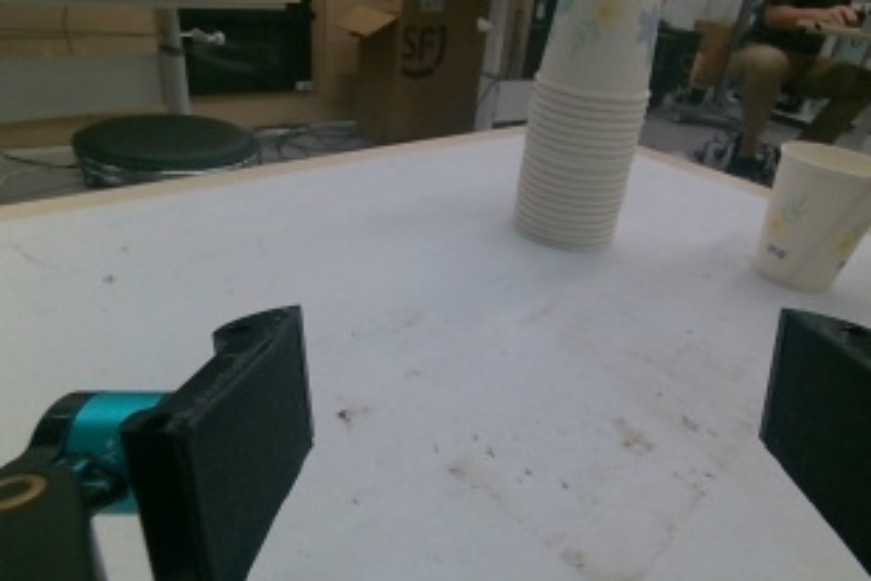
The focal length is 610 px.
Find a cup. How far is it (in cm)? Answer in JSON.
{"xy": [835, 183], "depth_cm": 36.2}
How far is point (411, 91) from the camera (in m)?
2.557
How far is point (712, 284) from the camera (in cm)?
39.4
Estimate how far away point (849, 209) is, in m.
0.368
